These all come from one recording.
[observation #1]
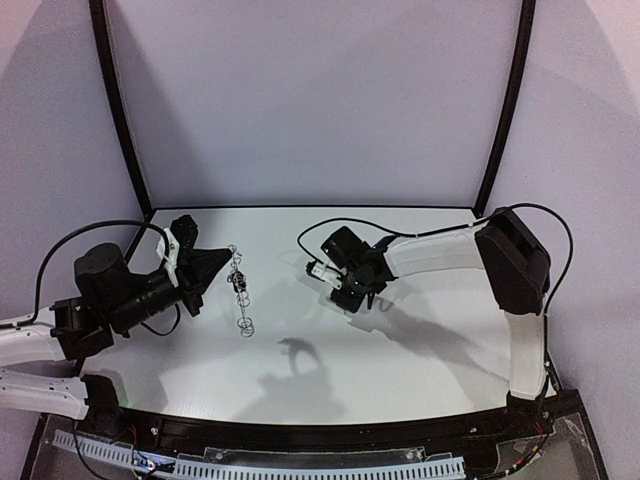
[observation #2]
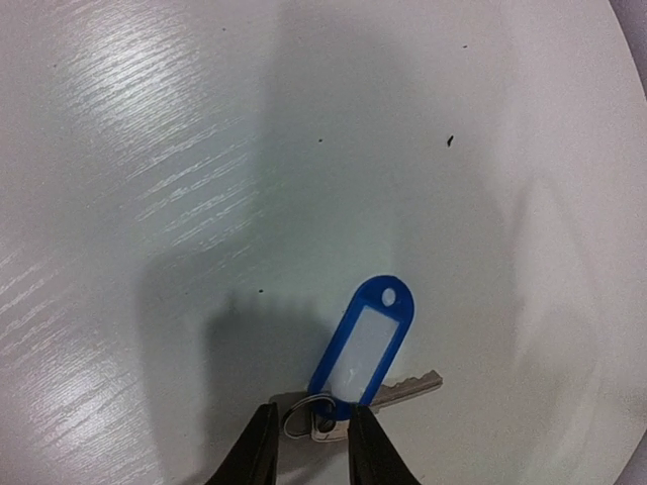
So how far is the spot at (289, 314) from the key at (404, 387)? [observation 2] approximately 52 millimeters
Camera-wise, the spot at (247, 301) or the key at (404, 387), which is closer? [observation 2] the spot at (247, 301)
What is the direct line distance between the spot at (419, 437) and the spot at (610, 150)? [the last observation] approximately 213 millimeters
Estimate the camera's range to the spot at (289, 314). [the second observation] approximately 95 millimeters
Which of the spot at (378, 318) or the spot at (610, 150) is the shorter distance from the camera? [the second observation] the spot at (378, 318)
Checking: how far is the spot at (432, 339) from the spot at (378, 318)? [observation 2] approximately 26 millimeters
